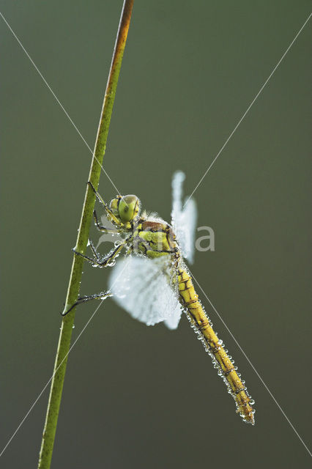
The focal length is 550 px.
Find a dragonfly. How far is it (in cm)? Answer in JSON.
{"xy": [161, 277], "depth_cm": 7.8}
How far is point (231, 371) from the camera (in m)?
0.080
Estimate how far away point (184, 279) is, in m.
0.082
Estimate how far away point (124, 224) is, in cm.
7.8
